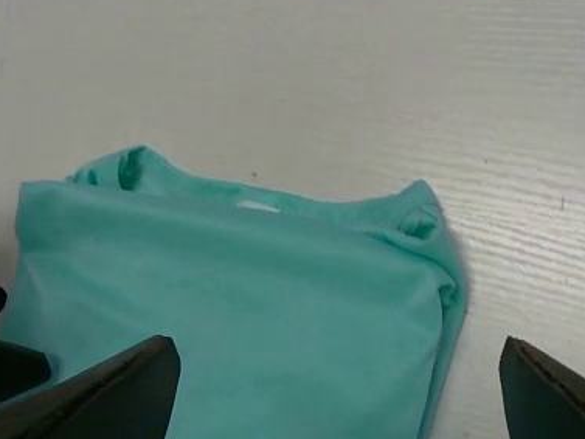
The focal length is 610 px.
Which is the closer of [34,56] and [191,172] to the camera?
[191,172]

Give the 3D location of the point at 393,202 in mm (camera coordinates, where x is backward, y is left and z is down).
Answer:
(-276, -46, -8)

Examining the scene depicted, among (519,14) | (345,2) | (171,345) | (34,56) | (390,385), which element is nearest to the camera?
(171,345)

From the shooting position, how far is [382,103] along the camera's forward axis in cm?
29.6

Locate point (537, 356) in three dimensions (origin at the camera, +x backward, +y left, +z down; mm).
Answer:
(-123, -52, 29)

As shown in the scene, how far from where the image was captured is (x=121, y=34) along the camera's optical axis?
383 mm

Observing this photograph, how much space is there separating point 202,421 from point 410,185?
0.483 ft

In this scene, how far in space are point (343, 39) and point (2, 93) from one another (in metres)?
0.236

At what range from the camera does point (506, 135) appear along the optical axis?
0.265 metres

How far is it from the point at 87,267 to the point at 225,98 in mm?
115

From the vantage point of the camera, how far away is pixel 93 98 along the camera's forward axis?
38.3cm

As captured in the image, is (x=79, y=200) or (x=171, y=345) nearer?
(x=171, y=345)

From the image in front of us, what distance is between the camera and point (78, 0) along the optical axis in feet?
1.329

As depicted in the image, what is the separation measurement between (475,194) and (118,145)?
208mm

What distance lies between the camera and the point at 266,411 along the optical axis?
0.892 ft

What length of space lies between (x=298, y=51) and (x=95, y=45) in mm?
139

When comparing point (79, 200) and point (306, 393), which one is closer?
point (306, 393)

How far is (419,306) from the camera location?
249 mm

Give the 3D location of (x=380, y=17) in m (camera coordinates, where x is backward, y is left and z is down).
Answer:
(-0.306, -0.044, -0.098)

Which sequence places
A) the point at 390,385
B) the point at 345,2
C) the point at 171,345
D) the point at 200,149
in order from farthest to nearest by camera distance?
the point at 200,149 > the point at 345,2 > the point at 390,385 > the point at 171,345

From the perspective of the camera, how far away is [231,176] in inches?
12.88

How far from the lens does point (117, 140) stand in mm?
369

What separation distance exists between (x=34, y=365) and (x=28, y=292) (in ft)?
0.216
